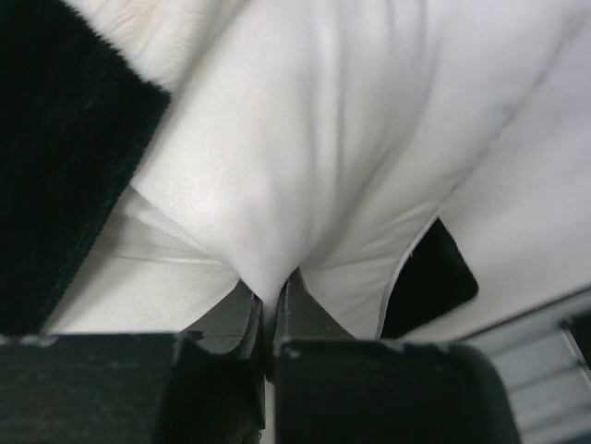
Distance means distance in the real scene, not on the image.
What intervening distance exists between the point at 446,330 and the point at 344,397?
0.941 ft

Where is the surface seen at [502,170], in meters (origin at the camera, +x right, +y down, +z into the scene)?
(0.166, -0.044, 0.286)

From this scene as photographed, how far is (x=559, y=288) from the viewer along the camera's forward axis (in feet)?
0.90

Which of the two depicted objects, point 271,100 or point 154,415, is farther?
point 271,100

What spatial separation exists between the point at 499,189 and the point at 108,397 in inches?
12.37

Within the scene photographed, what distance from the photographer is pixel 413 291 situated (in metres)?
0.28

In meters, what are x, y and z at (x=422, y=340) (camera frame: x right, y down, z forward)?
(0.101, 0.090, 0.284)

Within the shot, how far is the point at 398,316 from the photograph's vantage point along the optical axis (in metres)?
0.28

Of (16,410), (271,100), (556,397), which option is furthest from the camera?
(556,397)

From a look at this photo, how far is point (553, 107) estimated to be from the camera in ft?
0.93

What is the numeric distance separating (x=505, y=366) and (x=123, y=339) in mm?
316

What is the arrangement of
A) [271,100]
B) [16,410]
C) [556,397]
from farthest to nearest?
[556,397]
[271,100]
[16,410]

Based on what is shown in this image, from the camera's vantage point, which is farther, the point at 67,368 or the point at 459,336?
the point at 459,336

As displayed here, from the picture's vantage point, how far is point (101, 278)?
170mm

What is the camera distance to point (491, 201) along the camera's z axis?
28.5 centimetres

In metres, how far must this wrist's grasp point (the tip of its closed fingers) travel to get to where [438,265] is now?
0.18

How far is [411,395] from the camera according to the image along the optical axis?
0.098 ft

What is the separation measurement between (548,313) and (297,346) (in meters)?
0.31

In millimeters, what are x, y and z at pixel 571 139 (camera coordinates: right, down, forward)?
(216, -68, 280)

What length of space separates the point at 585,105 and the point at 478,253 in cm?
14.2

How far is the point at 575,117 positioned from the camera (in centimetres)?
28.0

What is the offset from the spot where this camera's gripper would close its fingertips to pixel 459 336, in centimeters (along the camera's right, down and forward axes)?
(13.5, 6.9, 13.2)

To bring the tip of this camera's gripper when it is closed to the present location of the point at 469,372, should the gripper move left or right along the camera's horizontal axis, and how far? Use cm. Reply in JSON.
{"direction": "right", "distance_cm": 2.0}

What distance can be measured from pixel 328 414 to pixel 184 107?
0.13 m

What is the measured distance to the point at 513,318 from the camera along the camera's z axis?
277mm

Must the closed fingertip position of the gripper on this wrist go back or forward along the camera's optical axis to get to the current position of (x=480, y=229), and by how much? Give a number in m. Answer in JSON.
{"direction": "forward", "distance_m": 0.136}

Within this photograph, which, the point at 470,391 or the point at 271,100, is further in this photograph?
the point at 271,100
